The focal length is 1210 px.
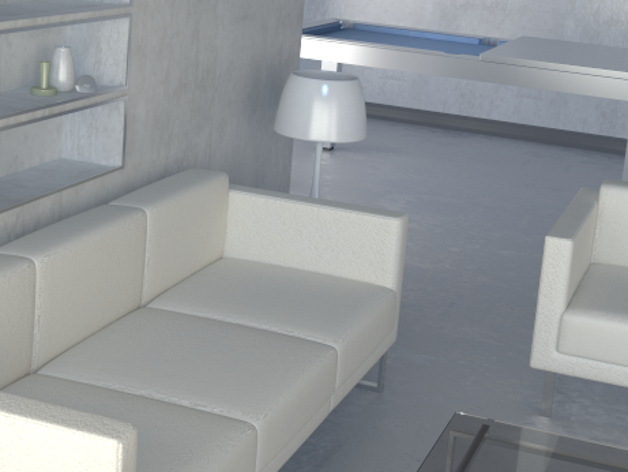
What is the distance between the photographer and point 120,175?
3768 mm

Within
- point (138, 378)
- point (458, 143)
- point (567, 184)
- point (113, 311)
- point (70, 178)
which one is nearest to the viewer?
point (138, 378)

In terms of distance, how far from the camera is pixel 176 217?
363 centimetres

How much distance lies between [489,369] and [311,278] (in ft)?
2.69

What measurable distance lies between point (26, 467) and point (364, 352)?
1.48m

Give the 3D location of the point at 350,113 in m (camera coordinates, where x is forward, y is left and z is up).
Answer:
(4.30, -0.13, 0.44)

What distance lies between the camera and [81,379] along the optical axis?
9.86ft

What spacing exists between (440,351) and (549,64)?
2.10 metres

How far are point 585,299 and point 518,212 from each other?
2.61 metres

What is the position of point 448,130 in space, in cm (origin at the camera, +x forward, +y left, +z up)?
(860, -97, 76)

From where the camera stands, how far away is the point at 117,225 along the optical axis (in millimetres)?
3309

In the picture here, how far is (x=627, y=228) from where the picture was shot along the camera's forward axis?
13.9 ft

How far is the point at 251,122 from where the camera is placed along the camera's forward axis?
470 centimetres

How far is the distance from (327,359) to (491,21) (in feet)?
18.1

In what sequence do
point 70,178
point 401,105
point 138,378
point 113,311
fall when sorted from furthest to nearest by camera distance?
point 401,105 > point 70,178 > point 113,311 > point 138,378

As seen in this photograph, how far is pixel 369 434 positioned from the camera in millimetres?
3683

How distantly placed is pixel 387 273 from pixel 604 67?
253cm

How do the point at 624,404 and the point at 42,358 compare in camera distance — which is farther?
the point at 624,404

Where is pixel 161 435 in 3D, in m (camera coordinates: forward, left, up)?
(2.70, 0.33, -0.44)

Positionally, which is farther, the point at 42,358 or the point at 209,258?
the point at 209,258

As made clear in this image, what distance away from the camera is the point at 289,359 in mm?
3198

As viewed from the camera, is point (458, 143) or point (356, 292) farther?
point (458, 143)

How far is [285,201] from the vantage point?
3946 millimetres
